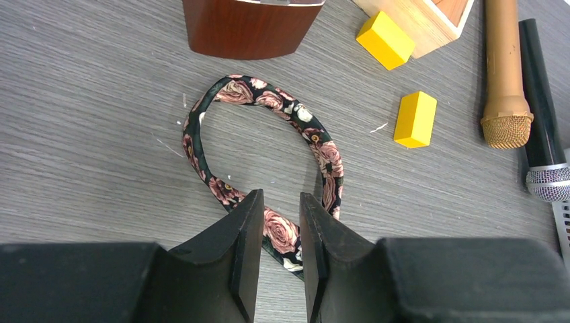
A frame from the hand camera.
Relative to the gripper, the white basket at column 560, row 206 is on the right.
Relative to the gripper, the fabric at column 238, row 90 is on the left.
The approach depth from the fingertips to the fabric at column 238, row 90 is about 103 mm.
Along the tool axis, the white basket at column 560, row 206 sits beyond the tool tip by 120 mm.
